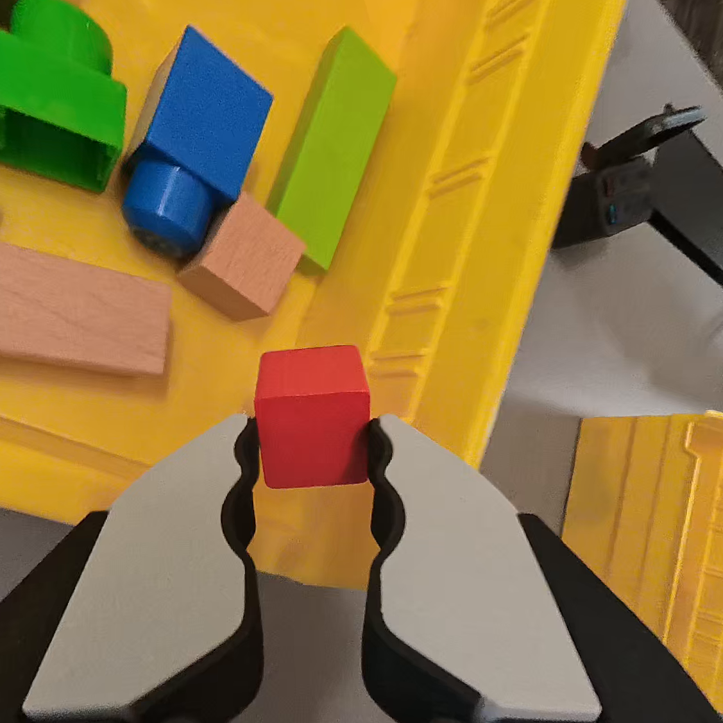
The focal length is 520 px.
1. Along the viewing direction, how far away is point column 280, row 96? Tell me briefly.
Roughly 22.4 cm from the viewpoint.
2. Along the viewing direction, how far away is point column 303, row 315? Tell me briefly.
Roughly 22.6 cm from the viewpoint.
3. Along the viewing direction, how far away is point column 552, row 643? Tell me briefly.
Roughly 6.8 cm from the viewpoint.
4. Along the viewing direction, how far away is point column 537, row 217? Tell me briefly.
Roughly 16.4 cm from the viewpoint.
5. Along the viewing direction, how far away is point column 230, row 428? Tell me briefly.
Roughly 11.5 cm from the viewpoint.
